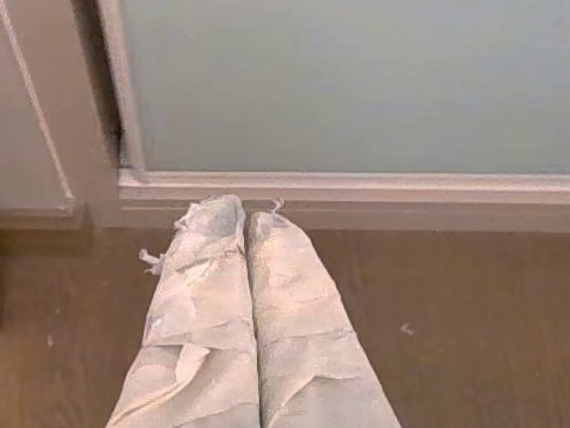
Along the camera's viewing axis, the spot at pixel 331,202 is 80 cm out.
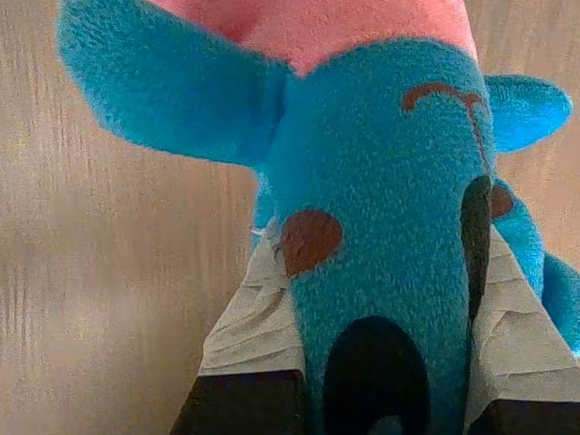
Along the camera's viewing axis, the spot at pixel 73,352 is 50 cm out.
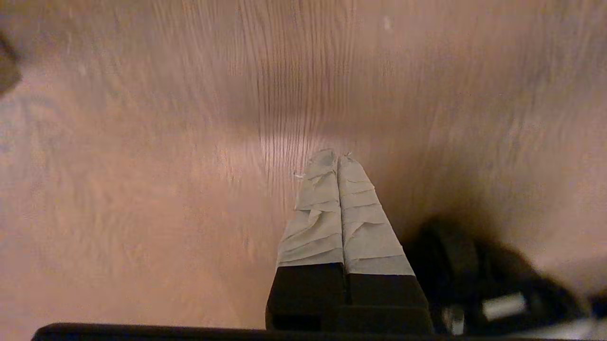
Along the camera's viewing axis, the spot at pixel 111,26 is 34 cm out.
